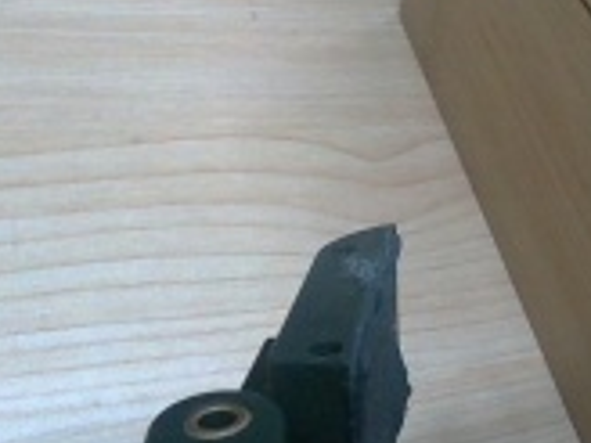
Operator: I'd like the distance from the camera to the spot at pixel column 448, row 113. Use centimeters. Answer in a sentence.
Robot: From where the picture was taken, the spot at pixel column 448, row 113 is about 23.6 cm away.
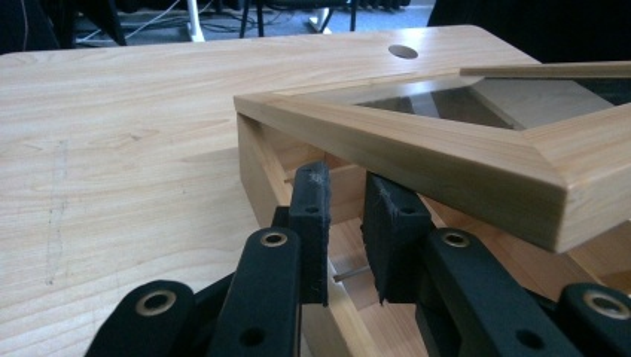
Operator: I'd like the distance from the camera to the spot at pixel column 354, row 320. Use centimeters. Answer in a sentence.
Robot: From where the picture was taken, the spot at pixel column 354, row 320 is about 14.7 cm away.
